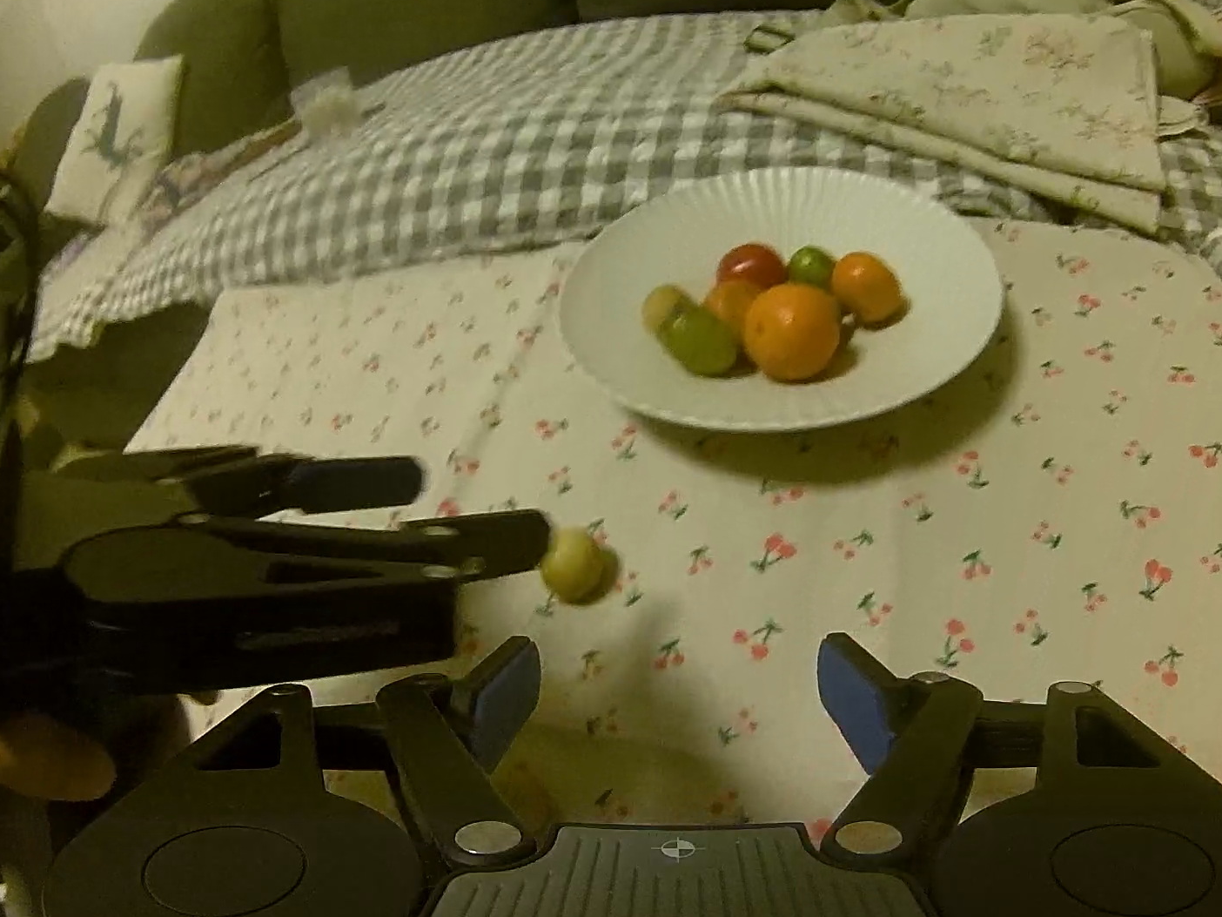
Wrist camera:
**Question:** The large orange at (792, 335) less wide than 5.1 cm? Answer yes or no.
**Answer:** Yes

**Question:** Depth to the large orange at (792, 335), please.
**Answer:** The large orange at (792, 335) sits about 255 mm away.

